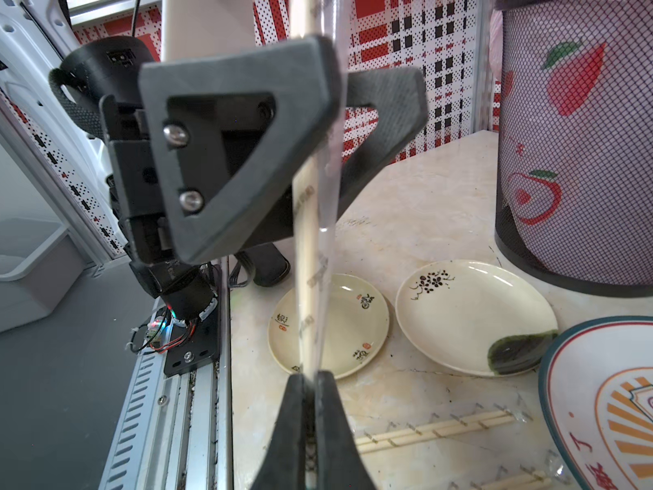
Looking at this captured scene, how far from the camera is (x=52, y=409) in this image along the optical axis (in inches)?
13.03

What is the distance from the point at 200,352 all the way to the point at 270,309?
0.106 meters

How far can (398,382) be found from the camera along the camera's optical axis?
286 mm

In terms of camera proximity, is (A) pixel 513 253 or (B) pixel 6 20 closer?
(B) pixel 6 20

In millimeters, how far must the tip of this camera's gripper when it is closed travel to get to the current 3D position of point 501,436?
227

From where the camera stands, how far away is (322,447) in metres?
0.068

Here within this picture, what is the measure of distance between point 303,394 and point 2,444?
475 millimetres

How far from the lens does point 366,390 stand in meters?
0.284

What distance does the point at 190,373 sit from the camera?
34.0cm

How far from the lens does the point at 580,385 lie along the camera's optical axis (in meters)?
0.253

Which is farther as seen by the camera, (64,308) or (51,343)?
(64,308)

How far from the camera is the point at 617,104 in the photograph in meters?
0.230

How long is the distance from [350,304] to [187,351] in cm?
22.5

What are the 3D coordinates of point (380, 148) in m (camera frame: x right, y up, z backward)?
(0.020, 0.033, -0.102)

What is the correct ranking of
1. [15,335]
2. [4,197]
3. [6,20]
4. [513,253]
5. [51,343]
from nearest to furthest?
[6,20]
[513,253]
[51,343]
[15,335]
[4,197]

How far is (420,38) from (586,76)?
53.6cm

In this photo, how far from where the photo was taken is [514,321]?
0.313m

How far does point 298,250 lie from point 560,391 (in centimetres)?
27.3

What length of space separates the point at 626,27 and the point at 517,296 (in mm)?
233

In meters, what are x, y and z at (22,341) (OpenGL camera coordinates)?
(-0.535, -0.158, -0.446)

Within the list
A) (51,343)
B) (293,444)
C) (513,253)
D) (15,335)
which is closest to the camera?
(293,444)

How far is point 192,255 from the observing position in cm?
9.3

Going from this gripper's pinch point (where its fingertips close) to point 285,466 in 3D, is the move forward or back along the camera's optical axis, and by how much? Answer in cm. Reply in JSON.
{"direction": "back", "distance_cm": 3.3}

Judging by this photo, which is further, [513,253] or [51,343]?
[51,343]

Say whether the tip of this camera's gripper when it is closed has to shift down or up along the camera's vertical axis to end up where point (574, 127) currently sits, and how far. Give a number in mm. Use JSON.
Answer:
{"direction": "up", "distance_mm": 146}

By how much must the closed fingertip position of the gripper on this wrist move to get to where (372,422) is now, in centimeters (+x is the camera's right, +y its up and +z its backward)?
(4.8, -10.3, -16.4)

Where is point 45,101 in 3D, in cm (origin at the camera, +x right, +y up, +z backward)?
(-27.0, 12.8, -24.2)
